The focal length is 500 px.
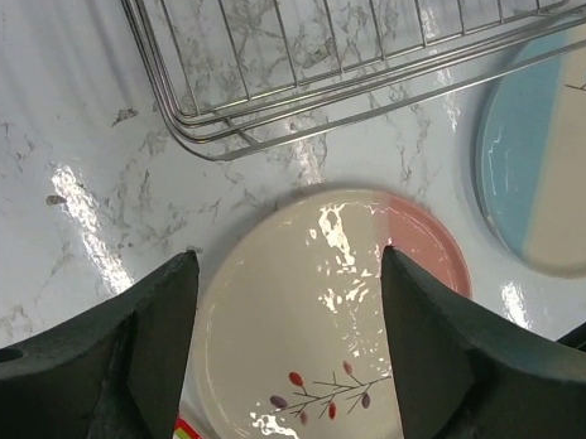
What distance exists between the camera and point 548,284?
0.414m

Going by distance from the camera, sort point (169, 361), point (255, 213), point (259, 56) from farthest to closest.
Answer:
point (255, 213) → point (259, 56) → point (169, 361)

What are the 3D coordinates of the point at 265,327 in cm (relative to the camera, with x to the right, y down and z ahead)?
(-1.8, 7.2, 33.4)

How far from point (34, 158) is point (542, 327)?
0.406 metres

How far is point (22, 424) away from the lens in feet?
0.178

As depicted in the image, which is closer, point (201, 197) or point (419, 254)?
point (201, 197)

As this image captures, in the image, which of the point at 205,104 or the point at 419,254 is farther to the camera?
the point at 419,254

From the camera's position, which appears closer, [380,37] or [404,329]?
[404,329]

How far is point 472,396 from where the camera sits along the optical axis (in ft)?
0.242

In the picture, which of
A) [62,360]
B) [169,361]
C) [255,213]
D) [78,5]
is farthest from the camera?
[255,213]

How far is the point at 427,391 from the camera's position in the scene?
98 millimetres

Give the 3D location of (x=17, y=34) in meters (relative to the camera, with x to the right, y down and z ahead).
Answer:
(-0.148, -0.099, 0.259)

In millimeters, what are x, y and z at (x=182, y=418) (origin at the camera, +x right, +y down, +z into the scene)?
(-71, 128, 324)

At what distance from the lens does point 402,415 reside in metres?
0.122

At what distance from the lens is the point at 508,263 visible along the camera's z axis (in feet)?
1.294

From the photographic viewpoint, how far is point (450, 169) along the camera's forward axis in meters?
0.361

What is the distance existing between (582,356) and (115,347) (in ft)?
0.236

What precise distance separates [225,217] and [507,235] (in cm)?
21.5

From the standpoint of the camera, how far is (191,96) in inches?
11.55

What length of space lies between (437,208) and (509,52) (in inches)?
4.97

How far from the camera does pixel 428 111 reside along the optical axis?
1.133 ft

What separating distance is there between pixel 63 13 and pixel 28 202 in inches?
4.21

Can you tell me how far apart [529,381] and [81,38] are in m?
0.283
